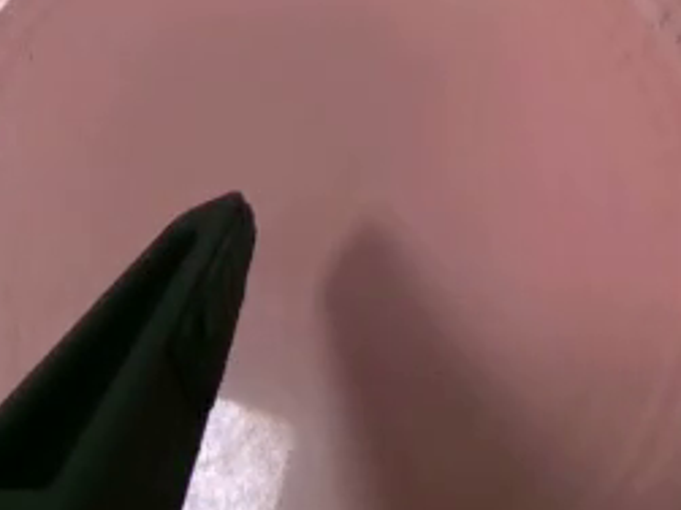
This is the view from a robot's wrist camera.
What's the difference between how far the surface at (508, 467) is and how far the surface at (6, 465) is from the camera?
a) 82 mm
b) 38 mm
b
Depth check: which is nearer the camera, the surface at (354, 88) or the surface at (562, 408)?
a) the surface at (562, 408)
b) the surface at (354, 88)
a
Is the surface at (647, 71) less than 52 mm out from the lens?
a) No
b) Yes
a
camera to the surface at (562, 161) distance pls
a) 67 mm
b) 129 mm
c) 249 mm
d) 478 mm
b
